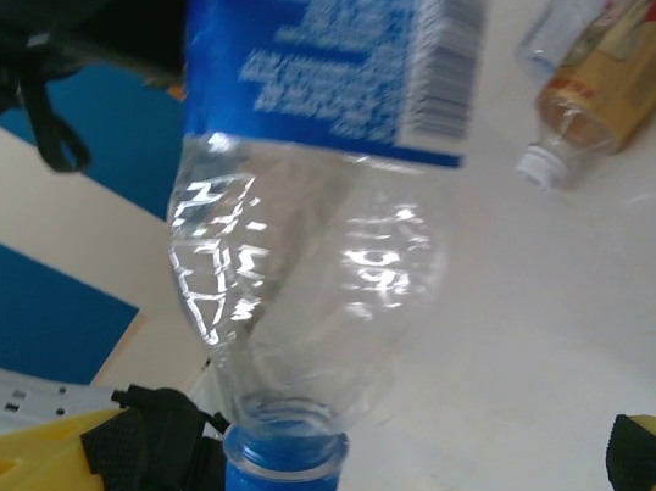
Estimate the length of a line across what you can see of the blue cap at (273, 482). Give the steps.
Real span ≈ 2.9 cm
Endpoints: (225, 479), (337, 488)
Apparent span = √((337 − 225)² + (488 − 479)²) = 112 px
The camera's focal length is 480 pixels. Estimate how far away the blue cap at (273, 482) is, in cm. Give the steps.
Distance from the camera = focal length × real span / apparent span = 480 × 2.9 / 112 = 12.4 cm
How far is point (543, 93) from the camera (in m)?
0.31
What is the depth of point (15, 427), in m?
0.32
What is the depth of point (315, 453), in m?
0.12
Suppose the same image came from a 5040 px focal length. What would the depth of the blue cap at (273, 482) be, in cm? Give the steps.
Distance from the camera = focal length × real span / apparent span = 5040 × 2.9 / 112 = 130.5 cm
